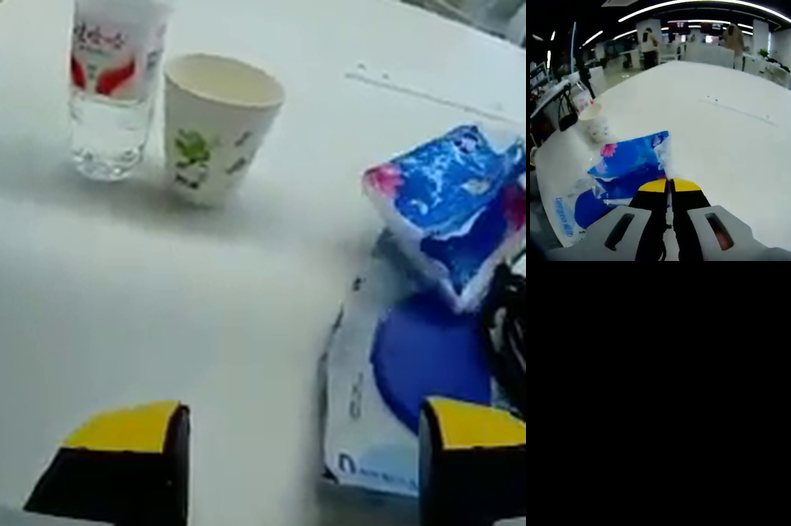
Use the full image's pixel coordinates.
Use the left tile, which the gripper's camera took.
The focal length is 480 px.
I'd like the real length of the paper cup at pixel x=215, y=124, please. Answer in a sentence.
A ruler laid along the paper cup at pixel x=215, y=124 would read about 9.3 cm.
The paper cup at pixel x=215, y=124 — how wide is it in reality? Answer in a sentence.
A grasp on the paper cup at pixel x=215, y=124 requires a jaw opening of about 6.2 cm.
Next, the distance between the flat white-and-blue bag at pixel x=382, y=387 and the blue tissue pack at pixel x=452, y=199. Answer in a sentence.
From the flat white-and-blue bag at pixel x=382, y=387 to the blue tissue pack at pixel x=452, y=199 it is 12.7 cm.
Please tell me whether the blue tissue pack at pixel x=452, y=199 or the flat white-and-blue bag at pixel x=382, y=387 is farther from the camera. Answer in a sentence.
Measured from the camera, the farther of the blue tissue pack at pixel x=452, y=199 and the flat white-and-blue bag at pixel x=382, y=387 is the blue tissue pack.
